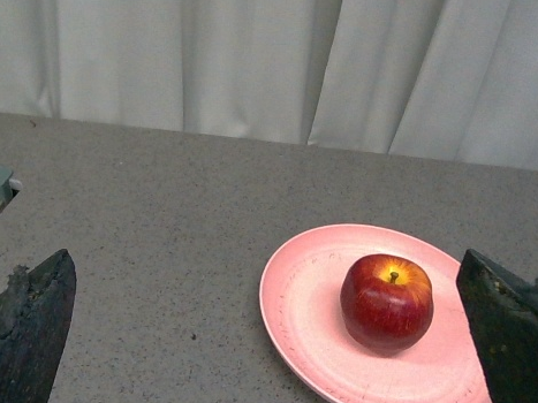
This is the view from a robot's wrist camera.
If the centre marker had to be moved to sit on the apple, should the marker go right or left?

right

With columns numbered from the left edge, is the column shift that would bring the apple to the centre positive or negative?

negative

